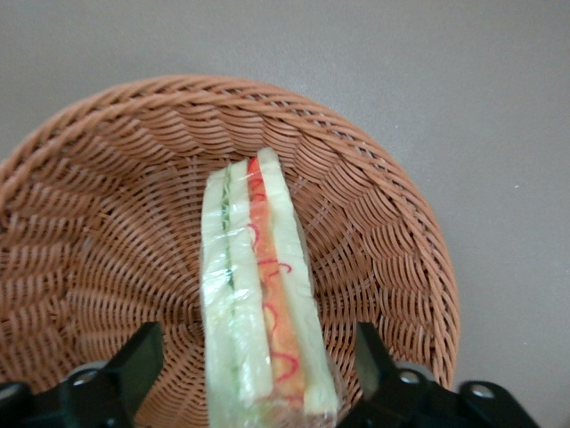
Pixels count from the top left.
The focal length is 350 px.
depth of the point at (496, 34) = 0.222 m.
the point at (268, 414) or the point at (468, 293) farther away = The point at (468, 293).
Euclidean the point at (377, 407)–the point at (496, 34) = 0.242 m.
nearest pick (the point at (377, 334), the point at (383, 321)) = The point at (377, 334).
far object the point at (377, 407) vs the point at (266, 321) = The point at (266, 321).
est. distance the point at (468, 293) to the point at (383, 321) = 0.075 m.
